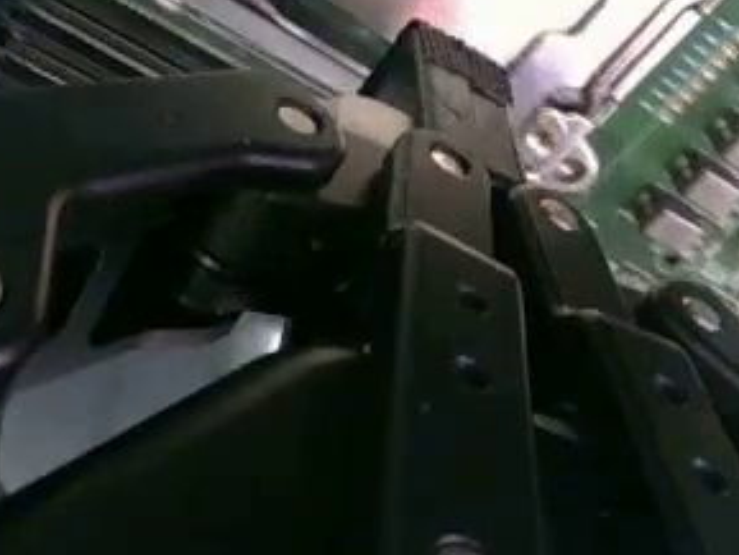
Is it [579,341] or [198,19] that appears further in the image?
[198,19]

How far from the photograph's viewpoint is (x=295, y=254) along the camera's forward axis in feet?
0.37

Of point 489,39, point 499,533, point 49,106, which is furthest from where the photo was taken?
point 489,39

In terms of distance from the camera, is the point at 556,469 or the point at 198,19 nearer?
the point at 556,469

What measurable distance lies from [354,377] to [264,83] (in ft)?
0.14

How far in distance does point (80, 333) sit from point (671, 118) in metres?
0.12

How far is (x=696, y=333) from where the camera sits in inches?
4.64

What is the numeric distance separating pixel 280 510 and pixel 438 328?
2.2cm

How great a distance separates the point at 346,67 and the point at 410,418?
105mm

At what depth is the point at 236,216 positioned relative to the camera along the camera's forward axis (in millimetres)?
107

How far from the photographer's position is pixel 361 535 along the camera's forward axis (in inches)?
2.80

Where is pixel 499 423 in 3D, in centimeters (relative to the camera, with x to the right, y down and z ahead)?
(1.0, 1.1, 8.2)

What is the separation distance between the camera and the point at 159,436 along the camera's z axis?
0.250 feet

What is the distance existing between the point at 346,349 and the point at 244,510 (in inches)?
0.87

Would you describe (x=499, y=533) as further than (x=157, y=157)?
No

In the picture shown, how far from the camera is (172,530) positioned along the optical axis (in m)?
0.07

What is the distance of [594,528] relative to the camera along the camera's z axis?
0.286 ft

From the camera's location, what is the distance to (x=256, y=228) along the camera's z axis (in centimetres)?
10.9

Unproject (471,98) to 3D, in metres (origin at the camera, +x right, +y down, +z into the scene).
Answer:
(0.014, -0.025, 0.142)

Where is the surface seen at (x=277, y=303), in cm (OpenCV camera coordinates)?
(-1.0, 0.3, 11.5)

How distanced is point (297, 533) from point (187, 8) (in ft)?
0.38

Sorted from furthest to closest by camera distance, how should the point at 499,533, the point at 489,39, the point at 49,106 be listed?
the point at 489,39
the point at 49,106
the point at 499,533

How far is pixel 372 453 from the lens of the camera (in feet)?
0.25
